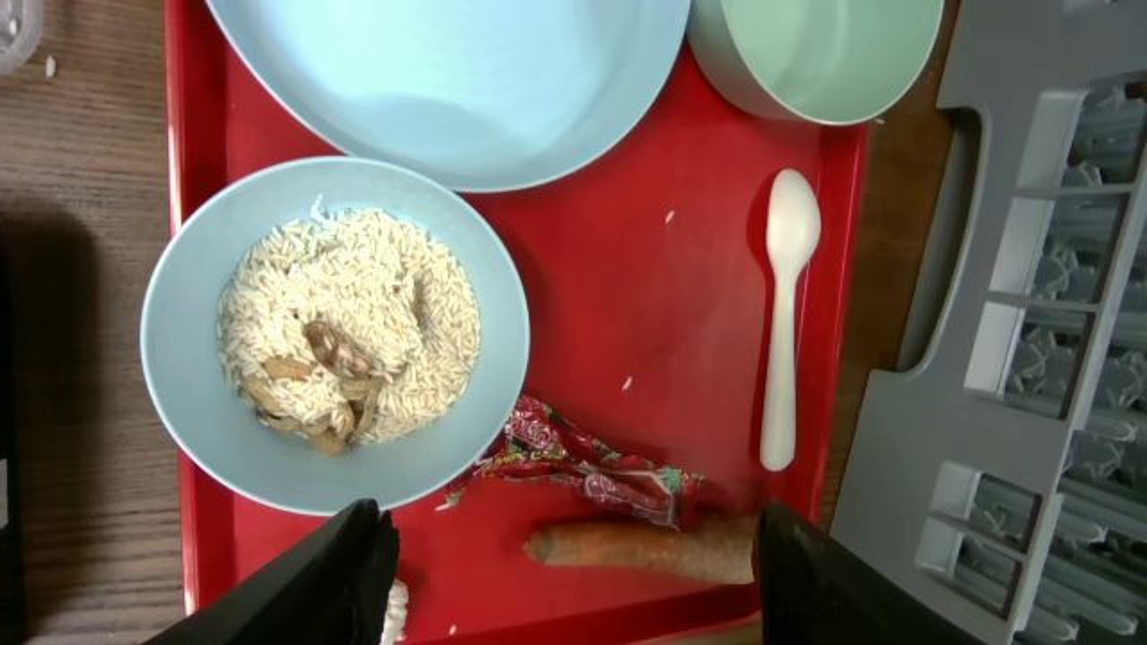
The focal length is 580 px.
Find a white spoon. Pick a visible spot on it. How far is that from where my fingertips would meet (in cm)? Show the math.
Where the fingertips would meet: at (568, 530), depth ≈ 9.5 cm
White spoon: at (794, 214), depth ≈ 29.3 cm
Forward = object depth − fingertip depth = 29.3 − 9.5 = 19.8 cm
Right of the fingertips ≈ 11.2 cm
Down from the fingertips ≈ -9.0 cm
Straight-line distance = √(forward² + right² + down²) = √(19.8² + 11.2² + (-9.0)²) = 24.5 cm
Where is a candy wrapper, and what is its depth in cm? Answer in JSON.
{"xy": [543, 450], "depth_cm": 26.5}
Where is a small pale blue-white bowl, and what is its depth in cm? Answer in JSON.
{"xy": [264, 464], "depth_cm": 20.0}
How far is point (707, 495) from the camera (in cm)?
30.9
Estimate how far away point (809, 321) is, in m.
0.31
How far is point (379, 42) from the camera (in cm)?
22.0
